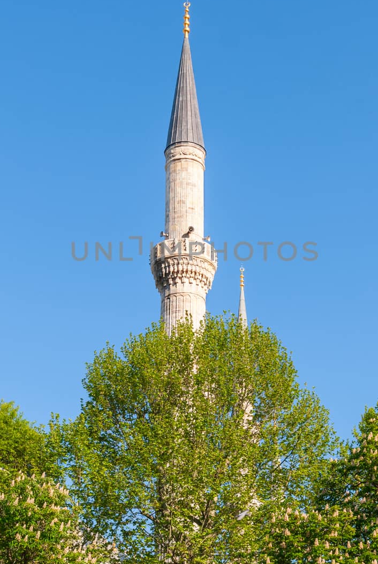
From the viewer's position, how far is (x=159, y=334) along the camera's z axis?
34.9 m

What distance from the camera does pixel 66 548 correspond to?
71.0 feet

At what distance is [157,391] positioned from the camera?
32.8 m

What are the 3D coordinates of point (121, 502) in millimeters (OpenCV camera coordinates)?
(-2246, 7370, 29239)

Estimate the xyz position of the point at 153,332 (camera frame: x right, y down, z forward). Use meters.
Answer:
(-1.47, 2.08, 35.89)

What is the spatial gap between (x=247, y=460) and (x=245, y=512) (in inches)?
81.8

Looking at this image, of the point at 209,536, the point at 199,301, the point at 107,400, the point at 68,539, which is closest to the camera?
the point at 68,539

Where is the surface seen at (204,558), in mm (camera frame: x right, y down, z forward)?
(497, 8689, 27527)

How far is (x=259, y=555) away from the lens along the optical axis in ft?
70.6

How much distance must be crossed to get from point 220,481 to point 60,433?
6.12 metres

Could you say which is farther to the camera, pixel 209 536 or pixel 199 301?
pixel 199 301

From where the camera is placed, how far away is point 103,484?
2934cm

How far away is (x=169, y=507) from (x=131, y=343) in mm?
7570

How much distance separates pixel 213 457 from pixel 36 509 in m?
10.6

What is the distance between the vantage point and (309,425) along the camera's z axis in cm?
3284

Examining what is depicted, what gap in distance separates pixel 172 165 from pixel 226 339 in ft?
45.2

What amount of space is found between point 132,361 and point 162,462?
4772mm

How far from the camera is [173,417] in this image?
32.1 meters

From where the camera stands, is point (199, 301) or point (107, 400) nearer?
point (107, 400)

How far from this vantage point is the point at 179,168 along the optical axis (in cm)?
4459

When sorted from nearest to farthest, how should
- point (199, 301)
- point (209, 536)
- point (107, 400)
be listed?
point (209, 536) → point (107, 400) → point (199, 301)

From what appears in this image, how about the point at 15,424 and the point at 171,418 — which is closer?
the point at 171,418

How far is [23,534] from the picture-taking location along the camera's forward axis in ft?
66.6
